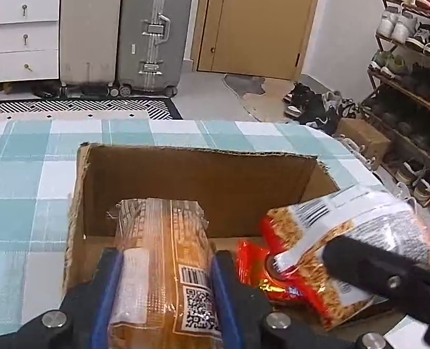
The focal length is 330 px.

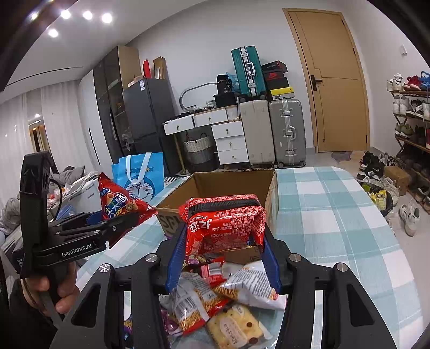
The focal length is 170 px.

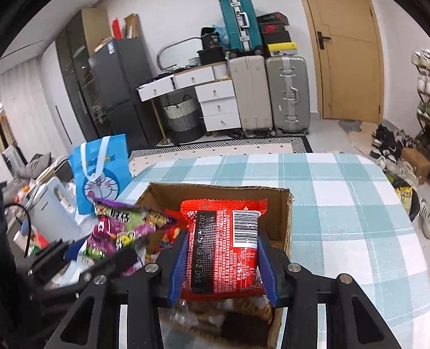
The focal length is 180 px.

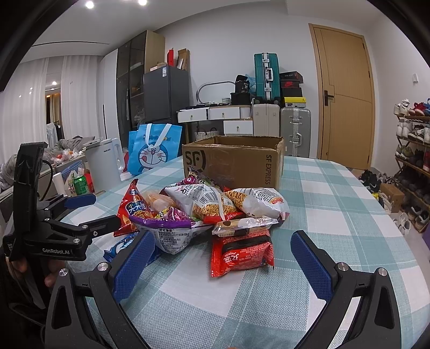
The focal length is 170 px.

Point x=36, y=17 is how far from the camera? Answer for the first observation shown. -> Point x=36, y=17 sits 1.71 m from the camera.
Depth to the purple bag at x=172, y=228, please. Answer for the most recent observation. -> The depth of the purple bag at x=172, y=228 is 0.17 m.
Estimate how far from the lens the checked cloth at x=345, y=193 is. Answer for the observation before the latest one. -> Seen from the camera, the checked cloth at x=345, y=193 lies at a depth of 0.30 m.
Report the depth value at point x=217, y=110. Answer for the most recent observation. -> Judging by eye, point x=217, y=110 is 2.46 m from the camera.
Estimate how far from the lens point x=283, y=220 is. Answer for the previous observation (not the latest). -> Point x=283, y=220 appears at a camera distance of 0.21 m.
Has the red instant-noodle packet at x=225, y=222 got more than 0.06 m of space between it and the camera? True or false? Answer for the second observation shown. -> true
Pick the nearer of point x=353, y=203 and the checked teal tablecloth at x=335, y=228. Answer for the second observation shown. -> Looking at point x=353, y=203 and the checked teal tablecloth at x=335, y=228, what sits nearer the lens is the checked teal tablecloth at x=335, y=228.
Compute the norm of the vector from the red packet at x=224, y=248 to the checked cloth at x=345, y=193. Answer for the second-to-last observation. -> The estimated distance from the checked cloth at x=345, y=193 to the red packet at x=224, y=248 is 0.33 m.
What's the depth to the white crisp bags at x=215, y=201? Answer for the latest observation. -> Along the camera's viewing axis, the white crisp bags at x=215, y=201 are 0.21 m out.
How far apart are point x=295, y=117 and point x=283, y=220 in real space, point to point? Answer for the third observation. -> Measured point to point, point x=295, y=117 and point x=283, y=220 are 1.77 m apart.
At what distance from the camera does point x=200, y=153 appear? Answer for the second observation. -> Relative to the camera, point x=200, y=153 sits at a depth of 2.34 m.
